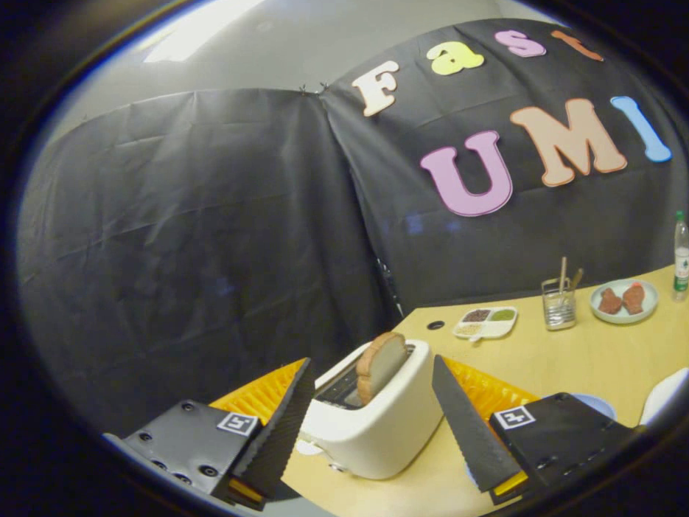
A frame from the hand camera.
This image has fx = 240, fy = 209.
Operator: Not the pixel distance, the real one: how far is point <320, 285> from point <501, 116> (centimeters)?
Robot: About 96.9 cm
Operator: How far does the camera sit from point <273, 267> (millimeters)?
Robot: About 766 mm
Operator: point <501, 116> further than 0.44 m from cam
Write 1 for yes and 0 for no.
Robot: 1
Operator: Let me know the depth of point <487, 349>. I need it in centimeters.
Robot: About 43.9 cm
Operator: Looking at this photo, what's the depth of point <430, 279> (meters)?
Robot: About 0.930 m
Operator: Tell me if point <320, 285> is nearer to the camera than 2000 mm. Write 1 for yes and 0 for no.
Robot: 1
